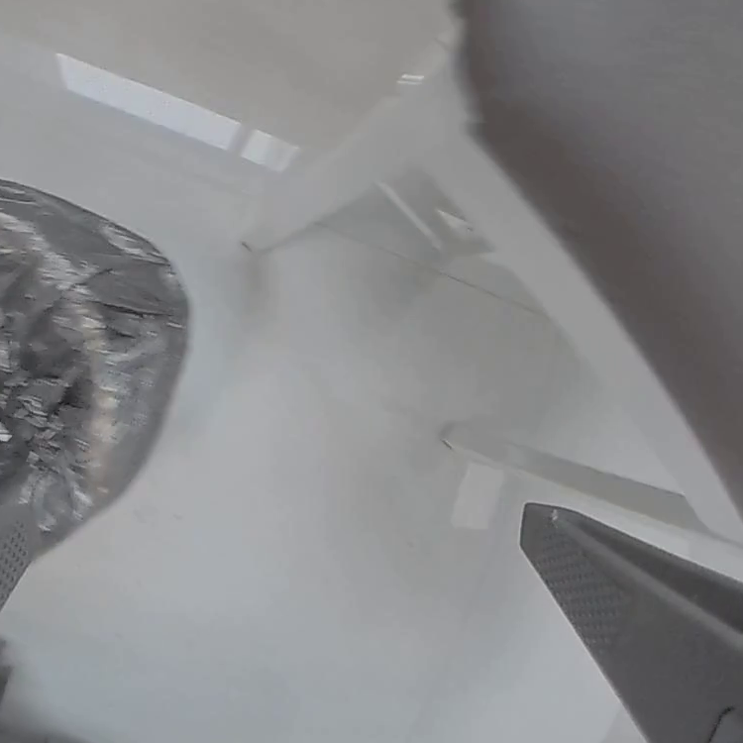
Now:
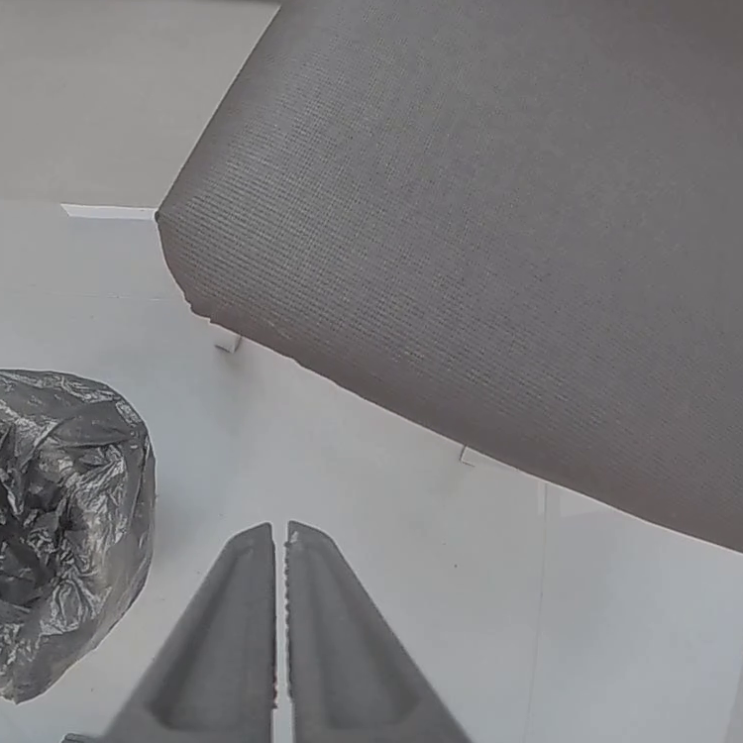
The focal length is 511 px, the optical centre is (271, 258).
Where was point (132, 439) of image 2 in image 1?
[175, 316]
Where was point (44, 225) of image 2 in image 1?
[96, 56]
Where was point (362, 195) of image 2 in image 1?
[716, 98]
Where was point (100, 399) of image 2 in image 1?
[144, 258]
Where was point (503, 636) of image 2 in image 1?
[427, 629]
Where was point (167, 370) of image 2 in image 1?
[186, 256]
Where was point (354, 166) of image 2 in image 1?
[709, 65]
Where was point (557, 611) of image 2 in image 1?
[481, 618]
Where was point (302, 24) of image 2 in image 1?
out of view
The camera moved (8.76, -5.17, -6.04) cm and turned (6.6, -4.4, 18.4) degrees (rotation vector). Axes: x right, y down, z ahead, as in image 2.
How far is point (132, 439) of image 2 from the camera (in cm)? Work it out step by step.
In image 1: (175, 316)
Lens distortion: too large to triangulate
Estimated depth ≈ 36.2 cm
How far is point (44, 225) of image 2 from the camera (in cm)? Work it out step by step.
In image 1: (96, 56)
Lens distortion: too large to triangulate
Estimated depth ≈ 61.3 cm
